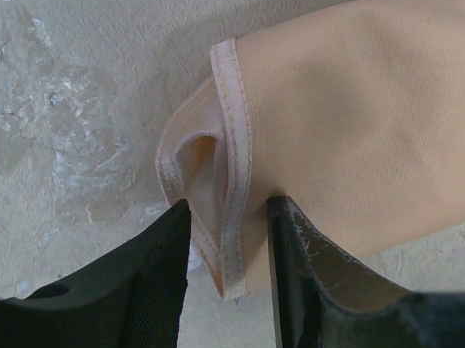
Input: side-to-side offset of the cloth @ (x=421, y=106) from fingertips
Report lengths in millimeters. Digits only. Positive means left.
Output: -62
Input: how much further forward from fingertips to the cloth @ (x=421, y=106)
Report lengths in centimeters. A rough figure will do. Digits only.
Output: 2
